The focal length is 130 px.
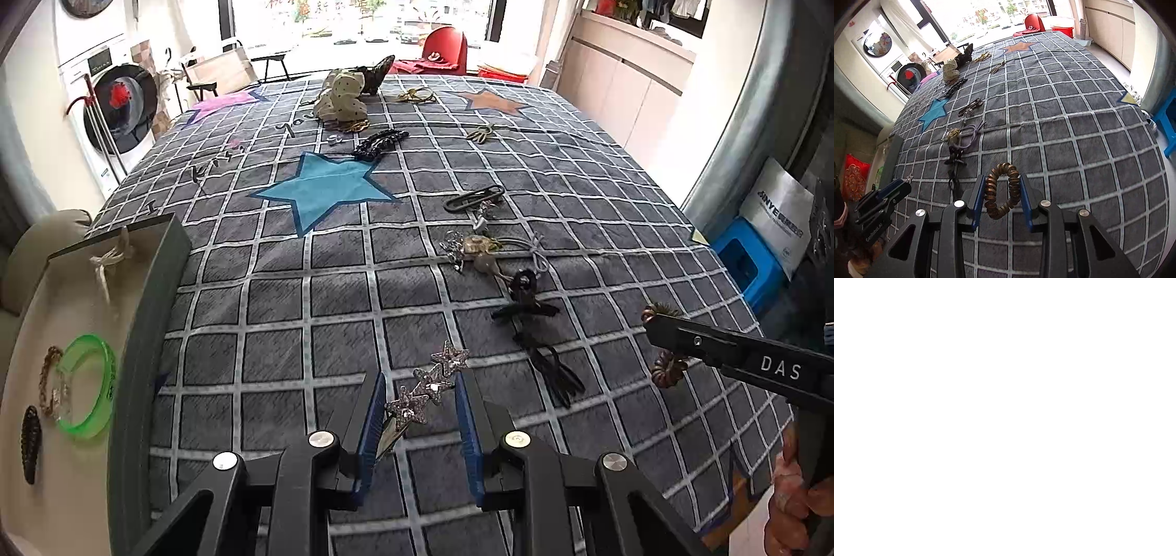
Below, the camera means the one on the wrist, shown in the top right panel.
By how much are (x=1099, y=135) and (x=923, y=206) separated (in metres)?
0.286

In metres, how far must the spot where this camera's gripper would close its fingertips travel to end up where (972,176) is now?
0.059

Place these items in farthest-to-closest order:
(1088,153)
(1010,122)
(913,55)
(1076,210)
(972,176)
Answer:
(913,55), (1010,122), (972,176), (1088,153), (1076,210)

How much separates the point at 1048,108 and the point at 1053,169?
93mm

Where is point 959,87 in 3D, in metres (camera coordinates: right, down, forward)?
(-0.112, -0.158, 0.318)

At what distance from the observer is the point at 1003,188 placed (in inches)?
5.92

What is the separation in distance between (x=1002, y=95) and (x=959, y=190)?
0.177 meters

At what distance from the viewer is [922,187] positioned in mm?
198

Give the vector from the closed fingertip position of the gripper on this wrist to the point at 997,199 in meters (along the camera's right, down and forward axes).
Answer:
(-0.006, 0.026, 0.017)

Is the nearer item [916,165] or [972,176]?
[972,176]

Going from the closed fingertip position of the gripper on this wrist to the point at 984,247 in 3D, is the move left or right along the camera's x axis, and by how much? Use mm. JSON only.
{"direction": "left", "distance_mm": 20}

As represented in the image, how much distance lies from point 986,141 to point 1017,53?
0.301m

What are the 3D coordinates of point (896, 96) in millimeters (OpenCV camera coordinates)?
(-1107, -526, 980)

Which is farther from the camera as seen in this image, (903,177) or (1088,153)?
(903,177)

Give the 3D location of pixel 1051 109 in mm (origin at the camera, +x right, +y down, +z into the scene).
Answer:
(75, -55, 180)

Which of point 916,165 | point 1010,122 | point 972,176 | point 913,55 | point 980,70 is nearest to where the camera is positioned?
point 972,176

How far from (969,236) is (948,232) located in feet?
0.361

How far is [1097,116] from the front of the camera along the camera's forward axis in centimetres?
14.6

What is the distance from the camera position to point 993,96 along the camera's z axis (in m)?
0.239

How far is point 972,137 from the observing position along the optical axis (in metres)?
0.203

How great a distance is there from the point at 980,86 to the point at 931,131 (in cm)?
14.9

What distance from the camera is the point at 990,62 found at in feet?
1.124

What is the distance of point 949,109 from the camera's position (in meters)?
0.279

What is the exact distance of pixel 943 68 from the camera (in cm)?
34.6

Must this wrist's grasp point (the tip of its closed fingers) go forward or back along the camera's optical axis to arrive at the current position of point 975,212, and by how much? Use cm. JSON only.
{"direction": "back", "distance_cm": 6.0}

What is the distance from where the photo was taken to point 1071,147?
144mm
